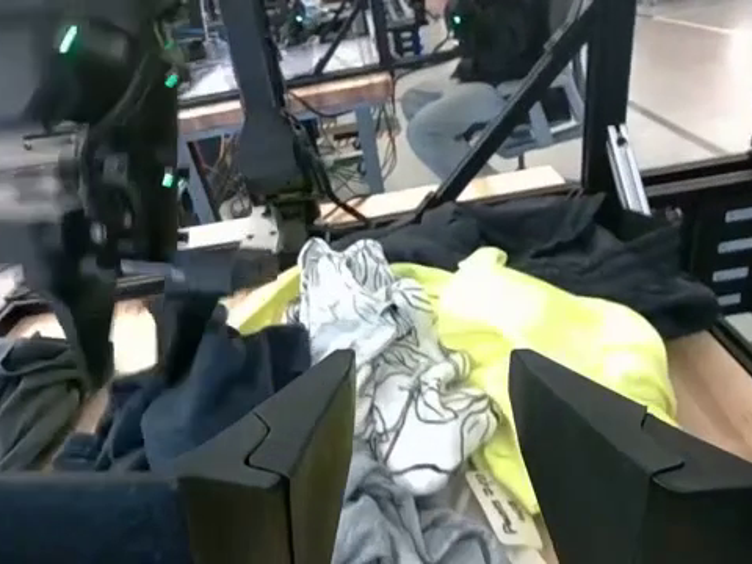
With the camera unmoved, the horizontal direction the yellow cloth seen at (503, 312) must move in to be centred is left.
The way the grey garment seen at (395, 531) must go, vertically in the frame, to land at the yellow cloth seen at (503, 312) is up.
